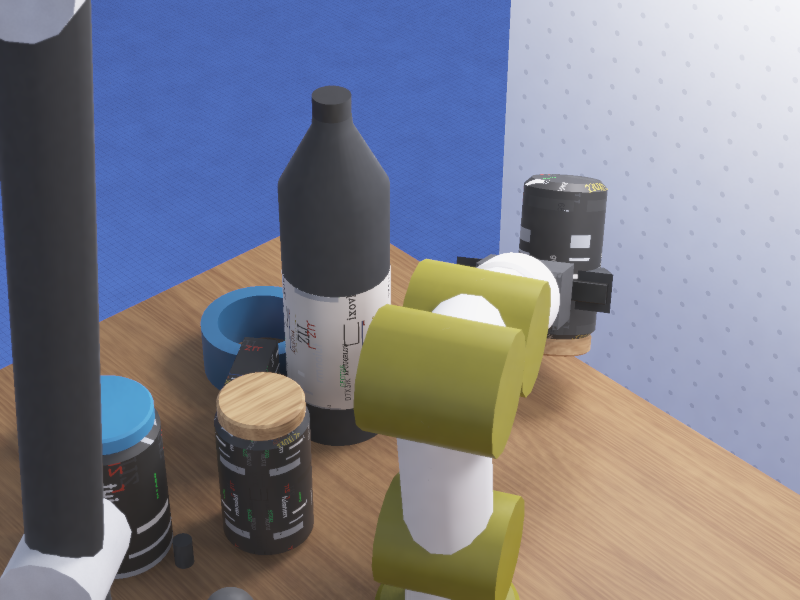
How long is the jar seen at <264, 463> from one end to the other, in feet?
=> 0.5 feet
Ignore everything else; how wide is the jar seen at <264, 463>?
A) 0.1 feet B) 0.2 feet
=> B) 0.2 feet
What is the depth value of the jar seen at <264, 463>?
A) 1.9 feet B) 3.8 feet C) 2.7 feet D) 5.4 feet
=> B) 3.8 feet
How far does the camera sit from the cap?
A) 3.9 feet B) 1.1 feet C) 0.6 feet D) 2.1 feet
=> A) 3.9 feet
Depth to the bottle, please.
A) 4.0 feet B) 7.8 feet
=> A) 4.0 feet
